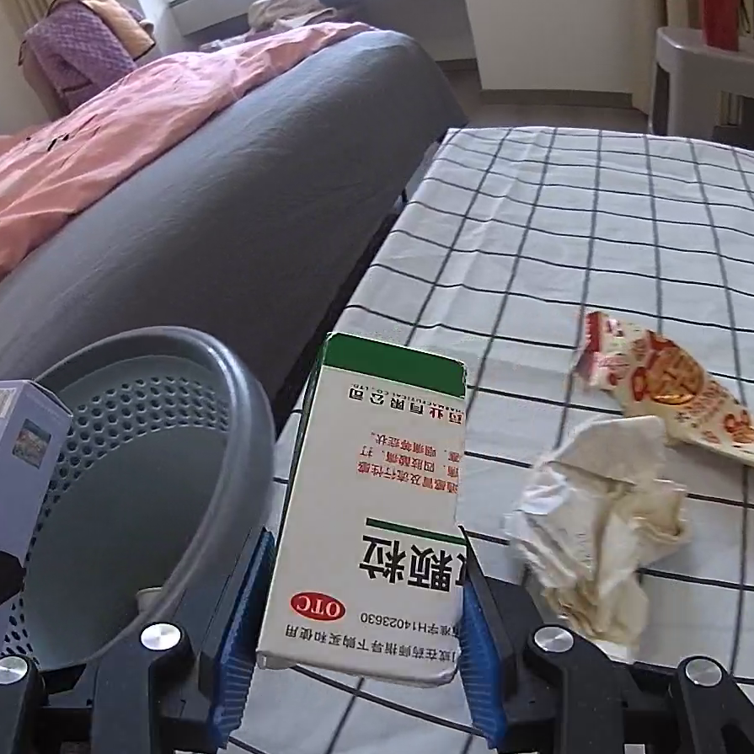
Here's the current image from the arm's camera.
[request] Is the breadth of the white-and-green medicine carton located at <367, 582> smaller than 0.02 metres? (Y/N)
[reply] N
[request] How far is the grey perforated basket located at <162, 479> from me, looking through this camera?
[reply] 42.8 centimetres
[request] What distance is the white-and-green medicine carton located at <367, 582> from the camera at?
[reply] 9.5 centimetres
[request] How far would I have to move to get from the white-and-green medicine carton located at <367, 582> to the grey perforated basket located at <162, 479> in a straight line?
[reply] 37.6 centimetres
